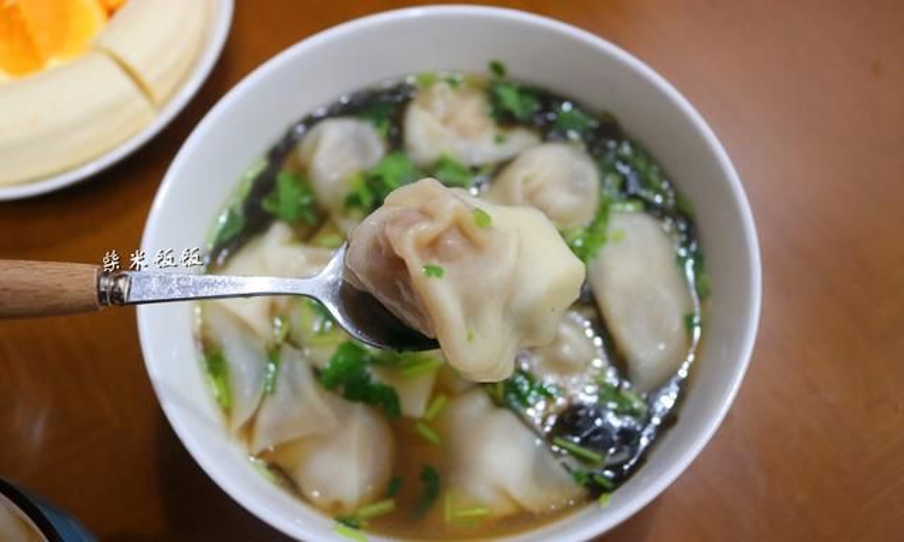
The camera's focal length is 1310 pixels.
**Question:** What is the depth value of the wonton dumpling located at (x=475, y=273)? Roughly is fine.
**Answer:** 0.29 m

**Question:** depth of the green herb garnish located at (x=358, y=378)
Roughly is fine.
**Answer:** 0.33 m

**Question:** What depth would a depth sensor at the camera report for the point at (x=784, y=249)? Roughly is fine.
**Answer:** 0.35 m

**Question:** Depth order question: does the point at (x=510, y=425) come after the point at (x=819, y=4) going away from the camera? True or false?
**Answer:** False

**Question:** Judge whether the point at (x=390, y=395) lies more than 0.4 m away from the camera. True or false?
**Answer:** False

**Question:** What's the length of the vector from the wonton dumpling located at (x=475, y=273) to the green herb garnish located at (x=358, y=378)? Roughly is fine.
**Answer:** 0.06 m

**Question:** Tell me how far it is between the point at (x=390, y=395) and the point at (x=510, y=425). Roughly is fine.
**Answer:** 0.03 m

